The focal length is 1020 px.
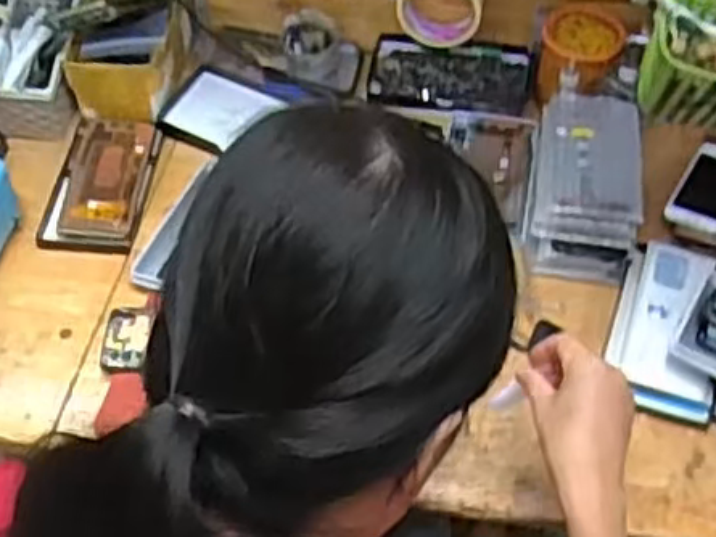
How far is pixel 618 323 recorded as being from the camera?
926 millimetres

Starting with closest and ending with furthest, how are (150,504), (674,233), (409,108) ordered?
1. (150,504)
2. (674,233)
3. (409,108)

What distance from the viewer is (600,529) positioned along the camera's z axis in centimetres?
67.0

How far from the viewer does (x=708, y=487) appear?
0.828 meters

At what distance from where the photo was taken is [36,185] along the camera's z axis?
3.369ft

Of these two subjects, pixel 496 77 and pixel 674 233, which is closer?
pixel 674 233

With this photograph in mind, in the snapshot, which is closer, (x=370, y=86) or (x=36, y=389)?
(x=36, y=389)

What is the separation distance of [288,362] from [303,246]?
1.89 inches

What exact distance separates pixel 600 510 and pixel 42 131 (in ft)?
2.258

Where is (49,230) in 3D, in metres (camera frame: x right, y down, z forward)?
(-0.304, -0.037, 1.002)

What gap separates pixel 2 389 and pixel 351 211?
599mm

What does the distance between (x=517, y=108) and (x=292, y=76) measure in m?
0.249

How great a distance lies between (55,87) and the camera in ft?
3.399

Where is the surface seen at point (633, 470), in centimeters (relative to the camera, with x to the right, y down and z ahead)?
(22.7, 16.6, 83.7)

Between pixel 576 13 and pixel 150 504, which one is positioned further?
pixel 576 13

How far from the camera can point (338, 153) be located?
0.432 meters

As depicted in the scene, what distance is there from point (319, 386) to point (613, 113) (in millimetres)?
645

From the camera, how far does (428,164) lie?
1.426 feet

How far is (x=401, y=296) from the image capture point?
0.414 m

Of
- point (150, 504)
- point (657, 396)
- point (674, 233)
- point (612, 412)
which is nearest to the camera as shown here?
point (150, 504)

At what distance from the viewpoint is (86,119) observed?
41.81 inches

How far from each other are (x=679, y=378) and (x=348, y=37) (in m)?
0.556

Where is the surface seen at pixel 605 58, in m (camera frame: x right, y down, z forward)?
(0.250, -0.211, 1.022)
